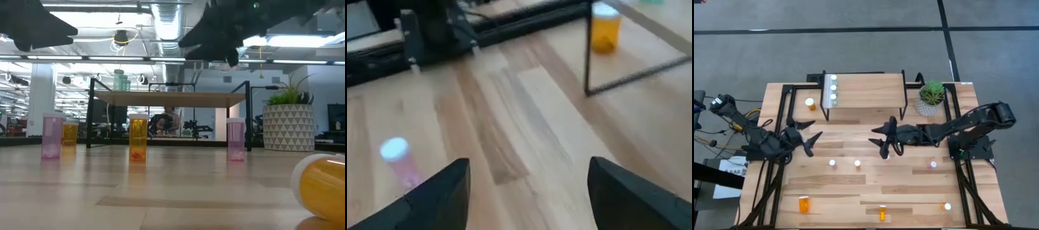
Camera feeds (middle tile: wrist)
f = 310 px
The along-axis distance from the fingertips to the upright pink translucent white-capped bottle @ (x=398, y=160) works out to 7 inches.
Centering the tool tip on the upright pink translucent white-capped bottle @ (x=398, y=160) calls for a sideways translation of 4 inches left.
